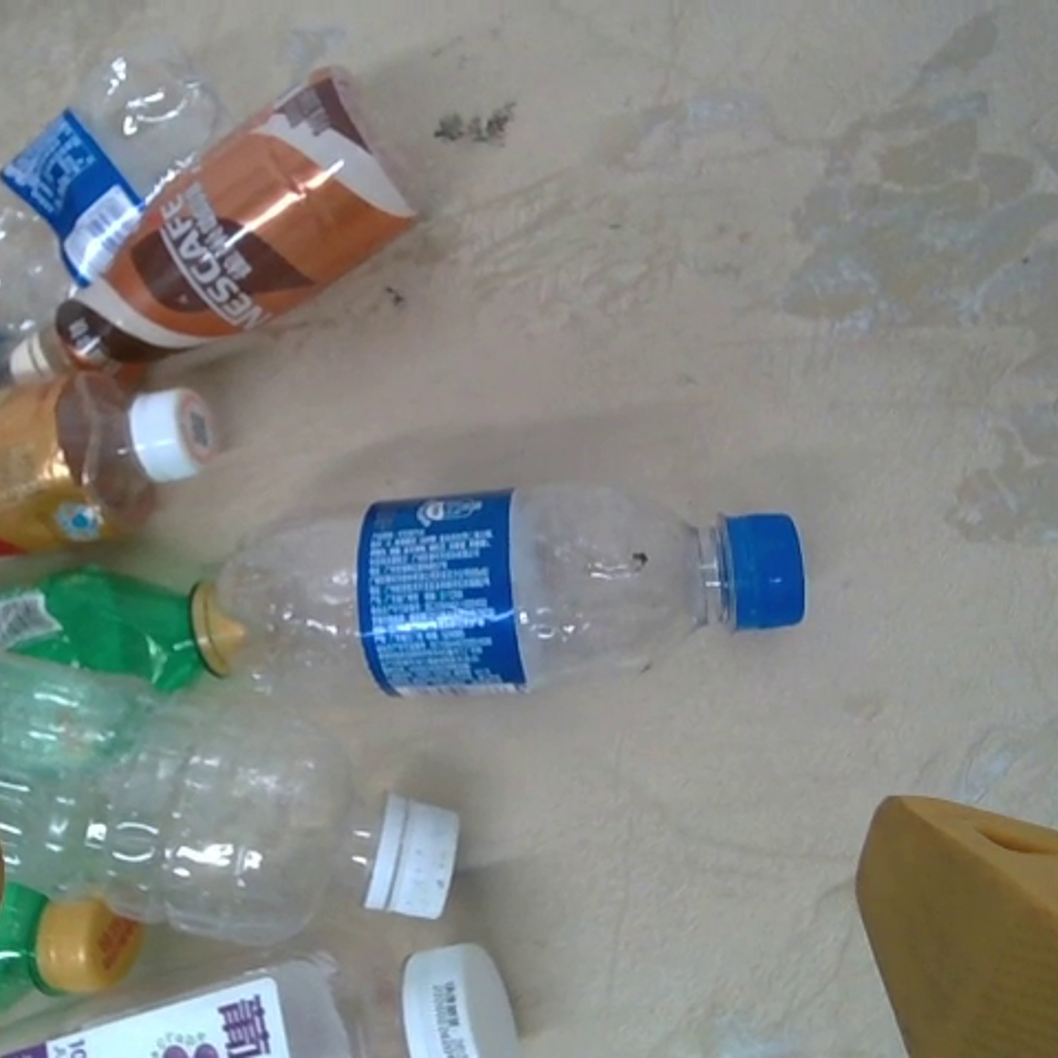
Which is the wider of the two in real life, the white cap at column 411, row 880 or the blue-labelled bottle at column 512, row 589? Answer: The blue-labelled bottle
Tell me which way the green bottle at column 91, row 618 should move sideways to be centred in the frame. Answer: Right
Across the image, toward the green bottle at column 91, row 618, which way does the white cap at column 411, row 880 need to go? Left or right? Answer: Left
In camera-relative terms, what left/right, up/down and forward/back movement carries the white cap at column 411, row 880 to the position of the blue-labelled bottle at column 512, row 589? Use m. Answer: 0.026 meters right; 0.079 meters up; 0.014 meters back
